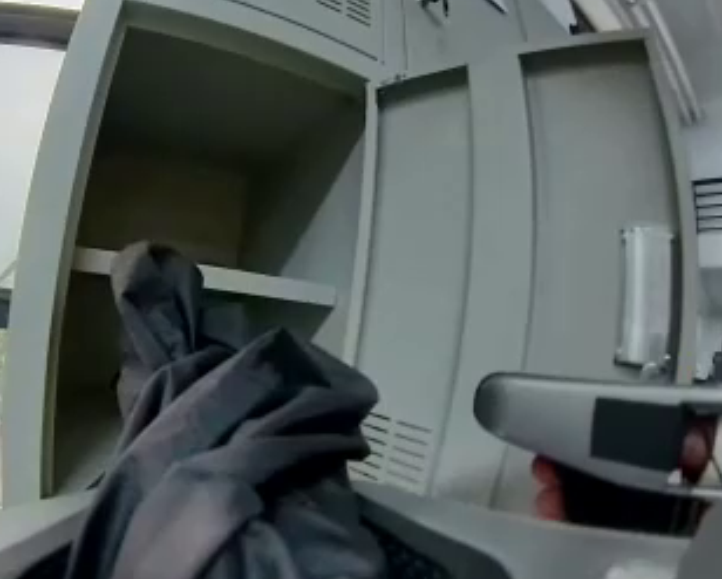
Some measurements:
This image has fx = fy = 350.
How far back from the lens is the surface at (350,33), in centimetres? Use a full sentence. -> The range from the camera to the surface at (350,33) is 32.7cm.
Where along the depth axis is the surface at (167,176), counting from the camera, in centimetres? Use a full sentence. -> The distance between the lens and the surface at (167,176) is 54.7cm.
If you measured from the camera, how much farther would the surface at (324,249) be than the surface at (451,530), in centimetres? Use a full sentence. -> Depth-wise, the surface at (324,249) exceeds the surface at (451,530) by 32.6cm.
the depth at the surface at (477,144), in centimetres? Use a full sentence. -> From the viewpoint of this photo, the surface at (477,144) is 28.4cm away.
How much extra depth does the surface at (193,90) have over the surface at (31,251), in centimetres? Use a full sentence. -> From the viewpoint, the surface at (193,90) is farther than the surface at (31,251) by approximately 18.4cm.
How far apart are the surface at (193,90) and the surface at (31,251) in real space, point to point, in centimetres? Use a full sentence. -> Measured point to point, the surface at (193,90) and the surface at (31,251) are 27.8cm apart.
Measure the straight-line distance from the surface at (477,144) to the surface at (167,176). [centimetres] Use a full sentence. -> Measured in 3D, the distance from the surface at (477,144) to the surface at (167,176) is 50.9cm.
